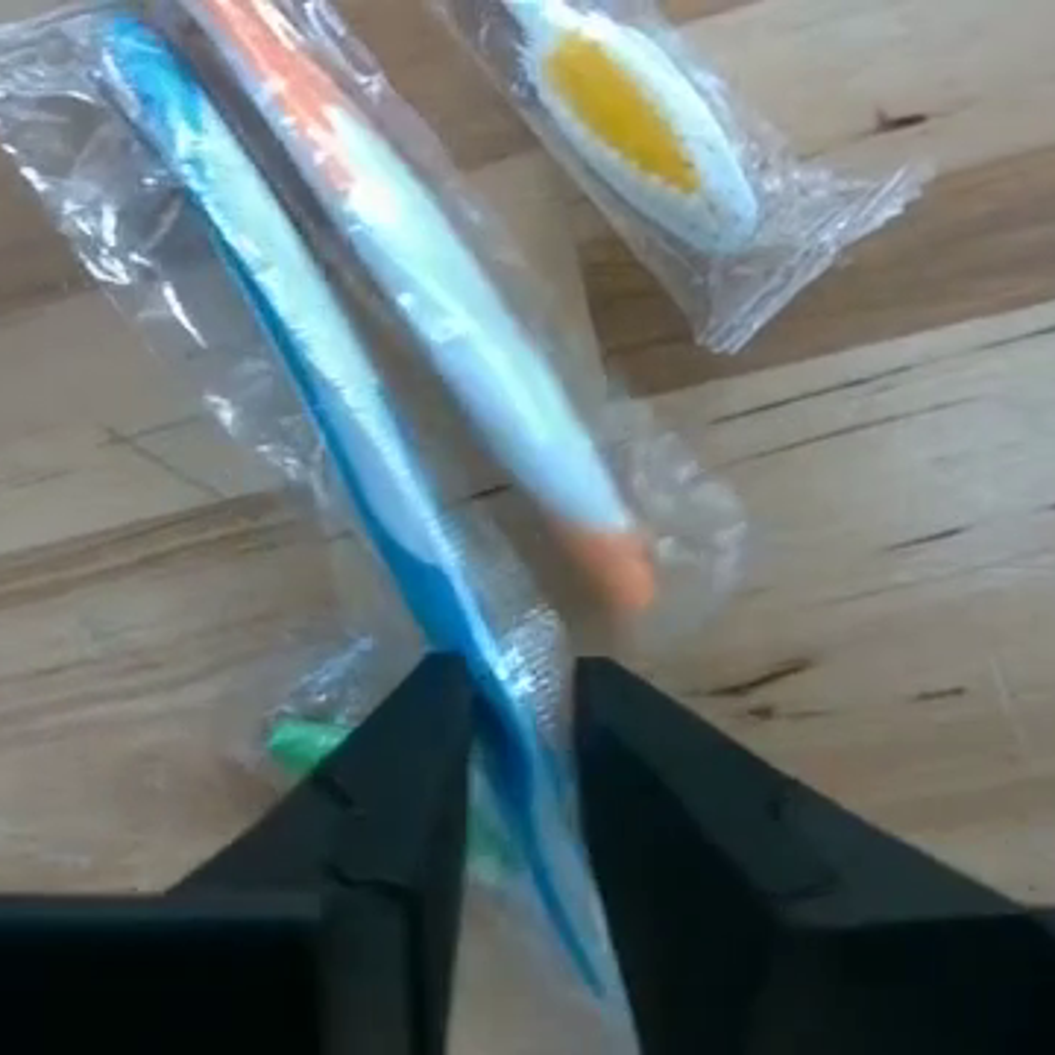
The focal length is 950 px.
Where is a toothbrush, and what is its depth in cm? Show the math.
Pixel: (493, 367)
Edges: (401, 316), (478, 263)
Span in pixels = √((478 - 401)² + (316 - 263)²) = 93 px
Physical span ≈ 1.1 cm
Distance = focal length × physical span / span in pixels = 950 × 1.1 / 93 = 11.2 cm
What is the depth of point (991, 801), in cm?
11.4
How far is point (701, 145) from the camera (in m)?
0.11
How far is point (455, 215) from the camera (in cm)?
12.0
